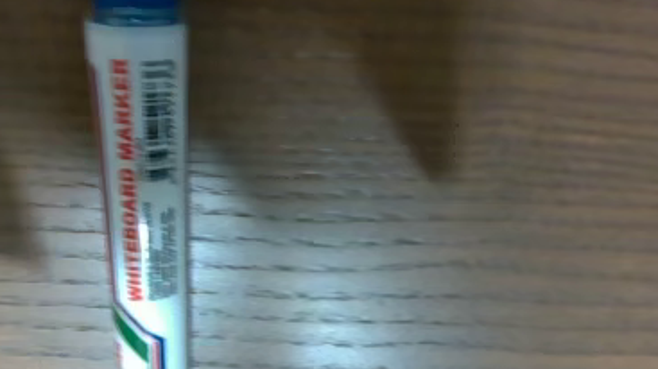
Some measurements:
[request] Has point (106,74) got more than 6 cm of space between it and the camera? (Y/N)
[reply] Y.
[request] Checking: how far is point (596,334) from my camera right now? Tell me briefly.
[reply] The distance between the lens and point (596,334) is 14.9 cm.
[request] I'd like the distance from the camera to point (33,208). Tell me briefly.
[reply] Point (33,208) has a depth from the camera of 10.9 cm.
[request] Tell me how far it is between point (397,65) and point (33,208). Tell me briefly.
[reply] Straight-line distance, point (397,65) to point (33,208): 7.6 cm.
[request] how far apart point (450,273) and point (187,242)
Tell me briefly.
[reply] distance from point (450,273) to point (187,242) is roughly 6.0 cm
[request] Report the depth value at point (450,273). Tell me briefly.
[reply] In camera coordinates, point (450,273) has a depth of 13.3 cm.
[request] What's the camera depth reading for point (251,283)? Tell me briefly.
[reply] From where the picture was taken, point (251,283) is about 12.5 cm away.
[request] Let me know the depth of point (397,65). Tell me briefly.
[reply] The range from the camera to point (397,65) is 11.3 cm.
